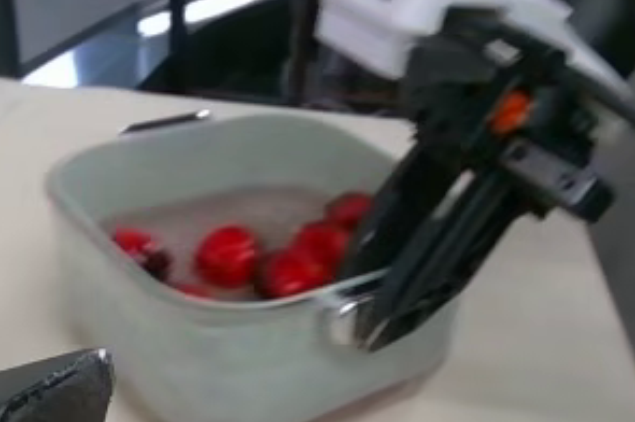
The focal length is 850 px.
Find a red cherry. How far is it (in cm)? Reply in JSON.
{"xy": [224, 261], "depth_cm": 38.3}
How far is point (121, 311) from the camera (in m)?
0.32
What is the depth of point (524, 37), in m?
0.23
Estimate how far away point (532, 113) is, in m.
0.23
